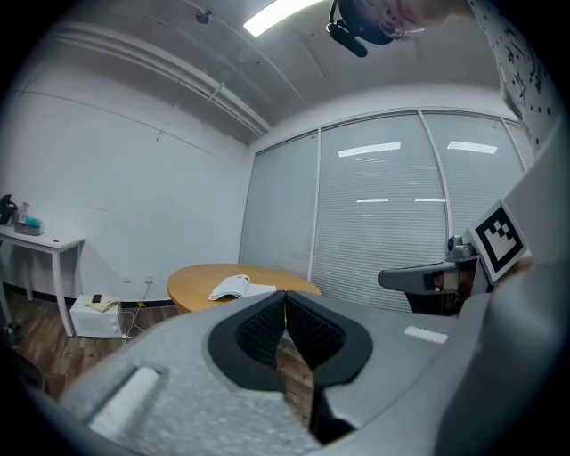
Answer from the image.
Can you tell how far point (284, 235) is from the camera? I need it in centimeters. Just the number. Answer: 145.8
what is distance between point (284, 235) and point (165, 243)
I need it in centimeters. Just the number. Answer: 143.4
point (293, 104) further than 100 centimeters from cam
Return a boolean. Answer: True
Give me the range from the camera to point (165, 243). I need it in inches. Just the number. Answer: 50.8
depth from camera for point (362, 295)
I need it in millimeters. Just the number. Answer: 907
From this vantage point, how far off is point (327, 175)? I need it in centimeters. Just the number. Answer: 127.2
